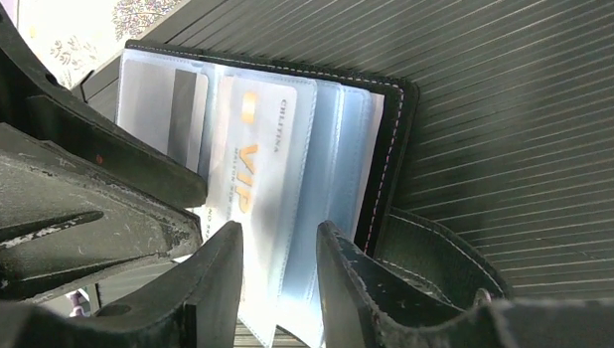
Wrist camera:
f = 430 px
What's the distance from my viewpoint to point (273, 219)?
Answer: approx. 15.4 centimetres
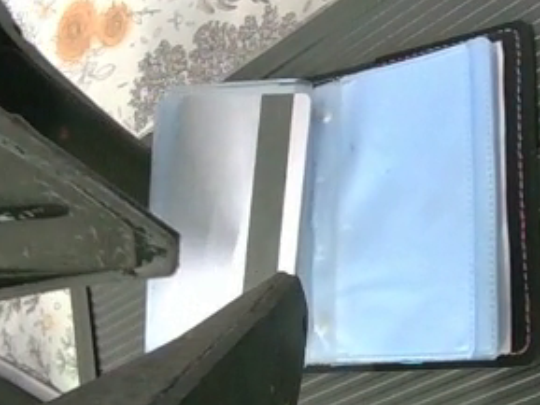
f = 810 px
What's the distance from my viewpoint to point (111, 155)?
Answer: approx. 31.1 centimetres
